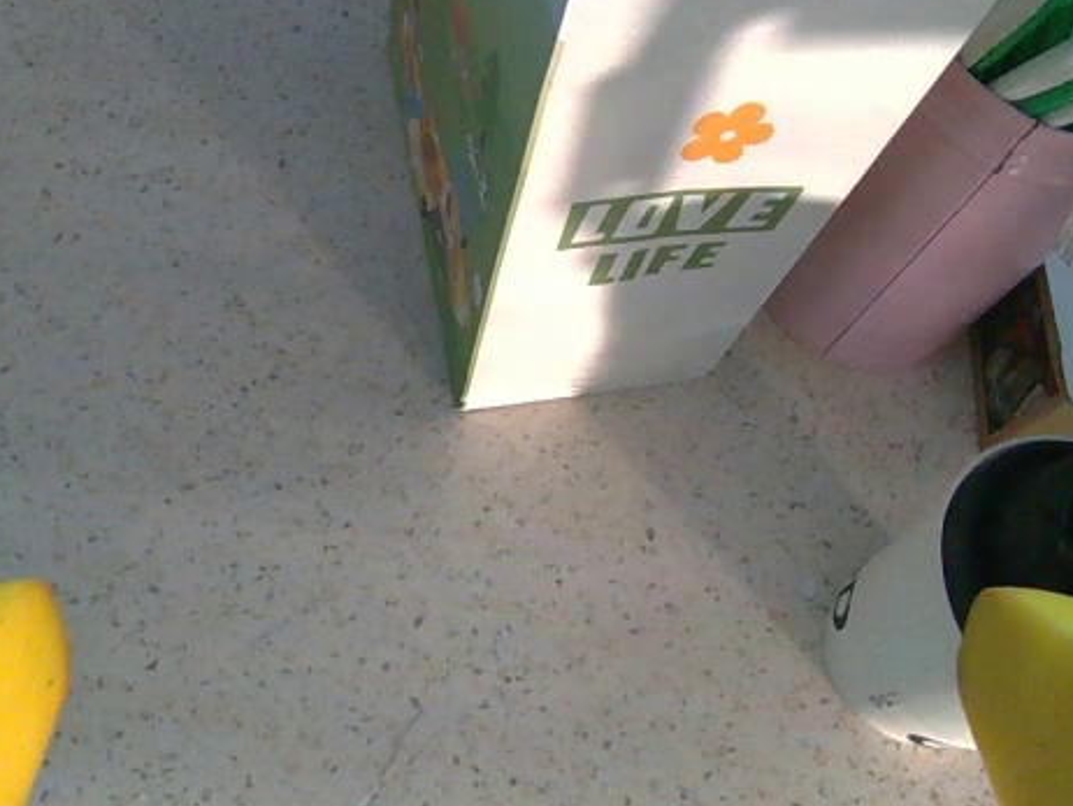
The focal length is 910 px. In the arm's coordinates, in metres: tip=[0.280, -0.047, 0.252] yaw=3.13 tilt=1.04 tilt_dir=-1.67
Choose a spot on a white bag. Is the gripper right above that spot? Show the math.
White bag: pixel (660, 96)
Spot straight below the gripper: (402, 796)
Offset right in the image ≈ 0.045 m
Offset up in the image ≈ 0.142 m
Image right, in the arm's axes = (cos(yaw), sin(yaw)) = (cos(3.13), sin(3.13)) = (-1.000, 0.012)
Image up, in the arm's axes = (-sin(yaw), cos(yaw)) = (-0.012, -1.000)
Move = offset right · image right + offset up · image up = 0.045 · (-1.000, 0.012) + 0.142 · (-0.012, -1.000) = (-0.047, -0.141) m
Goal = tip + move = (0.280, -0.047) + (-0.047, -0.141) = (0.233, -0.188) m
Distance to move = √((-0.047)² + (-0.141)²) = 0.149 m
Lined up (within 0.02 m)? 0.149 ≥ 0.02, so no
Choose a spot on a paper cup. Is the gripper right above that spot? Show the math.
Paper cup: pixel (897, 642)
Spot straight below the gripper: (402, 796)
Offset right in the image ≈ 0.146 m
Offset up in the image ≈ 0.040 m
Image right, in the arm's axes = (cos(yaw), sin(yaw)) = (cos(3.13), sin(3.13)) = (-1.000, 0.012)
Image up, in the arm's axes = (-sin(yaw), cos(yaw)) = (-0.012, -1.000)
Move = offset right · image right + offset up · image up = 0.146 · (-1.000, 0.012) + 0.040 · (-0.012, -1.000) = (-0.146, -0.038) m
Goal = tip + move = (0.280, -0.047) + (-0.146, -0.038) = (0.134, -0.085) m
Distance to move = √((-0.146)² + (-0.038)²) = 0.151 m
Lined up (within 0.02 m)? 0.151 ≥ 0.02, so no
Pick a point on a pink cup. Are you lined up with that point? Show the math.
Pink cup: pixel (916, 245)
Spot straight below the gripper: (402, 796)
Offset right in the image ≈ 0.171 m
Offset up in the image ≈ 0.174 m
Image right, in the arm's axes = (cos(yaw), sin(yaw)) = (cos(3.13), sin(3.13)) = (-1.000, 0.012)
Image up, in the arm's axes = (-sin(yaw), cos(yaw)) = (-0.012, -1.000)
Move = offset right · image right + offset up · image up = 0.171 · (-1.000, 0.012) + 0.174 · (-0.012, -1.000) = (-0.173, -0.172) m
Goal = tip + move = (0.280, -0.047) + (-0.173, -0.172) = (0.107, -0.219) m
Distance to move = √((-0.173)² + (-0.172)²) = 0.244 m
Lined up (within 0.02 m)? 0.244 ≥ 0.02, so no
